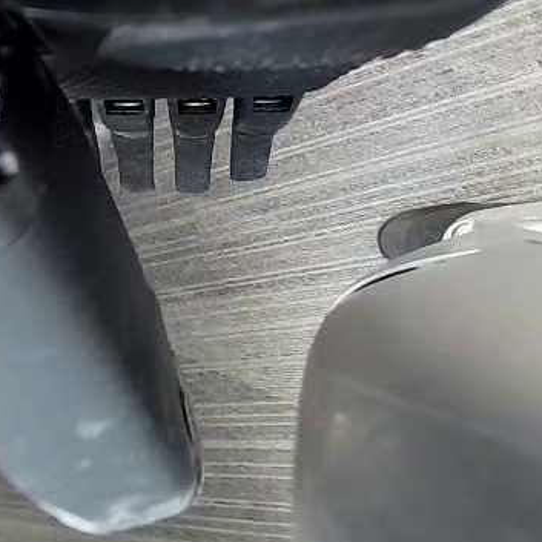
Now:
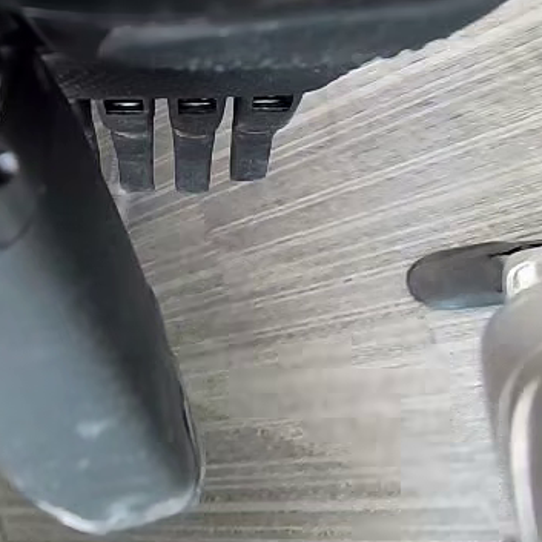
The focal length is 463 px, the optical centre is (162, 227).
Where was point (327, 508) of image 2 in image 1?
[279, 447]
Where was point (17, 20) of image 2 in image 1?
on the gripper
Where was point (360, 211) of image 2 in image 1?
[338, 164]
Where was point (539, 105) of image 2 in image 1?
[529, 65]
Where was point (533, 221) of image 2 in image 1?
[506, 184]
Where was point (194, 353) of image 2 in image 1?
[162, 299]
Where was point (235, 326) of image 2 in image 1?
[205, 274]
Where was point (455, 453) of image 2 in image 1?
hidden
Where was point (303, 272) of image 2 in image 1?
[276, 224]
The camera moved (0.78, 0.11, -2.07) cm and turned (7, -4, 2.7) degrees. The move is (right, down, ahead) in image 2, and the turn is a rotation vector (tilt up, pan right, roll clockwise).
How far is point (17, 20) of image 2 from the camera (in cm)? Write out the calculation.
Same point in image 1: it moves with the camera, so can't triangulate
Estimated depth ~ 5.2 cm
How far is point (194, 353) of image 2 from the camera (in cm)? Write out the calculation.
Same point in image 1: (162, 299)
Lens distortion: small
Corrected for the turn = (162, 299) rotated by (-7, 4, -2.7) degrees = (200, 358)
Disparity in x = 200 - 194 = 6 px, too small to triangulate
Estimated depth ~ 70.0 cm
